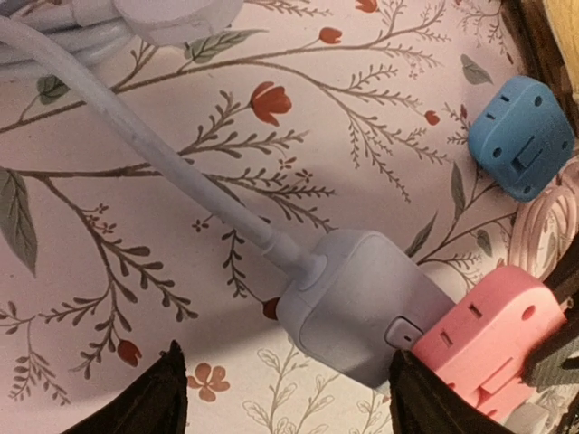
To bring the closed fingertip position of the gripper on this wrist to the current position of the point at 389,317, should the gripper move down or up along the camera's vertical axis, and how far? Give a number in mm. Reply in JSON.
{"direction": "up", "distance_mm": 18}

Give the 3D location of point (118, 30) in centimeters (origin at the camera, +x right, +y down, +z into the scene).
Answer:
(-5.9, -6.4, 8.4)

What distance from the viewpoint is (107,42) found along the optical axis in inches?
3.28

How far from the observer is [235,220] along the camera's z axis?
0.329ft

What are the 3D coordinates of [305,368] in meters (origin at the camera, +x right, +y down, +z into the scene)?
(0.007, 0.063, 0.114)

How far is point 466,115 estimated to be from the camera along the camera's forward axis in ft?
0.464

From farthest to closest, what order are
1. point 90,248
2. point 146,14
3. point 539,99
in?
point 539,99 > point 90,248 > point 146,14

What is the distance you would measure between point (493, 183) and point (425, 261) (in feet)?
0.233

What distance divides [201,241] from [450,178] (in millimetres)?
119

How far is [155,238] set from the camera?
9.4 centimetres

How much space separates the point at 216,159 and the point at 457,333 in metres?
0.096

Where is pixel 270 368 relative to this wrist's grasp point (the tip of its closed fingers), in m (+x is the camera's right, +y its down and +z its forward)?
(-0.007, 0.008, 0.016)

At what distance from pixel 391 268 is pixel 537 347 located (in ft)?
0.214

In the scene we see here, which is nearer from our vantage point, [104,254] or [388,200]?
[104,254]

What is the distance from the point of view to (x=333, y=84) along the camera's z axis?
0.371 feet

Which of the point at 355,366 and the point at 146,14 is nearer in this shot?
the point at 146,14

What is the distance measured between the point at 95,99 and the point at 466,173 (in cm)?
16.8

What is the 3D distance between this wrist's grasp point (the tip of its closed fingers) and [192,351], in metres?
0.034

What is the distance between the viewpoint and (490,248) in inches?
6.04

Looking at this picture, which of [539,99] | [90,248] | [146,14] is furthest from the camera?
[539,99]

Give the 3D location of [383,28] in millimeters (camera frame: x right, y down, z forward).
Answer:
(45, -86, 121)

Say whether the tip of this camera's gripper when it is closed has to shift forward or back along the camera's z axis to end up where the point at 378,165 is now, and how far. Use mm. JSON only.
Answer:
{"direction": "forward", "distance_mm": 28}

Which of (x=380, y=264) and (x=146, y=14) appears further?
(x=380, y=264)

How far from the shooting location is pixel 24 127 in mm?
75

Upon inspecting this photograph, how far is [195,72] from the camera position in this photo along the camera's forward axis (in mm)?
95

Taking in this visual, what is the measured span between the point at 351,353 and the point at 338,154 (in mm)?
71

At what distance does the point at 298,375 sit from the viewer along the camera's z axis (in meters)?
0.114
